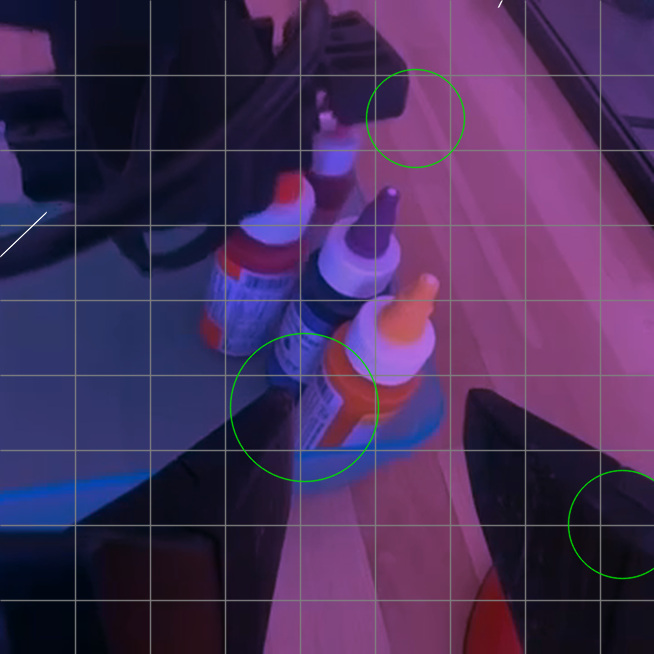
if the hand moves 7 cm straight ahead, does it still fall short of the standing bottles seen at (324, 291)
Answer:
yes
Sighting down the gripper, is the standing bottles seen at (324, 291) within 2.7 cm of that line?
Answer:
yes
